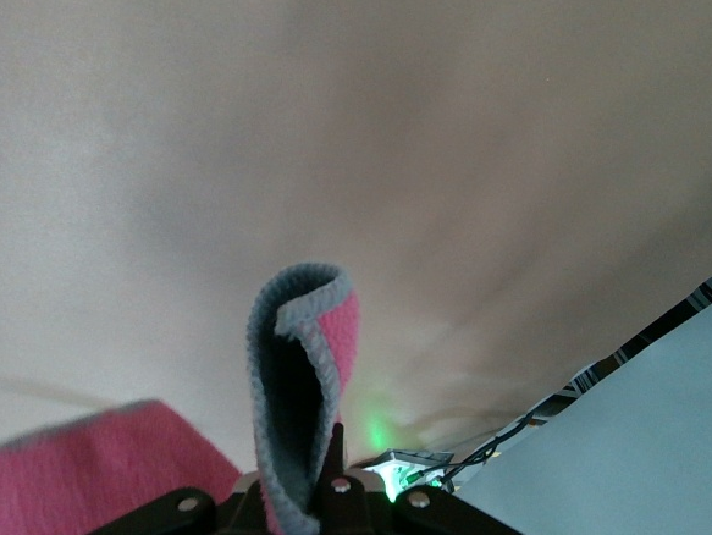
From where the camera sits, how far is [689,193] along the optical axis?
1.693 ft

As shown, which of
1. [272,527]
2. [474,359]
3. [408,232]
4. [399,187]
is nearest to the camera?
[272,527]

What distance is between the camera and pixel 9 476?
18.1 cm

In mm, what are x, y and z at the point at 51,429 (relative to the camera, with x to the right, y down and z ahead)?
(-137, 73, 208)

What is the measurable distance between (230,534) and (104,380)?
1.772 feet

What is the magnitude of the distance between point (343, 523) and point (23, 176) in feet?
1.263

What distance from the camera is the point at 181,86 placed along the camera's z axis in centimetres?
33.7

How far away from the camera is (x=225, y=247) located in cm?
44.4

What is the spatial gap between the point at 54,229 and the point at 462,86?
359 millimetres

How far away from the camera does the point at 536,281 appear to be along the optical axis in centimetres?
57.4

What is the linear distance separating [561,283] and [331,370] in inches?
20.30

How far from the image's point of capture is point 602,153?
450mm

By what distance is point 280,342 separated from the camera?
0.144 metres

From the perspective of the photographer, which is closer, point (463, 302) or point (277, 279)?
point (277, 279)

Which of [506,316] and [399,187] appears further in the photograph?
[506,316]

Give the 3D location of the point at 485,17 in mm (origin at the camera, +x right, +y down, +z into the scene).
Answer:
(94, -181, 344)

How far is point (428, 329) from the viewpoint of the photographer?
1.977 feet

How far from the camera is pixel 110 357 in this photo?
52.3 centimetres

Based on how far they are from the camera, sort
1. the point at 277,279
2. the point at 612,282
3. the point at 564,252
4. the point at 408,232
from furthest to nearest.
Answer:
1. the point at 612,282
2. the point at 564,252
3. the point at 408,232
4. the point at 277,279

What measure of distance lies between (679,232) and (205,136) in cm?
54.3

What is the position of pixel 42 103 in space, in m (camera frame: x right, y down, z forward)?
(-0.219, -0.115, 0.325)

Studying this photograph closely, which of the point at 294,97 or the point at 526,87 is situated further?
the point at 526,87

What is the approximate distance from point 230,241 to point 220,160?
86 millimetres
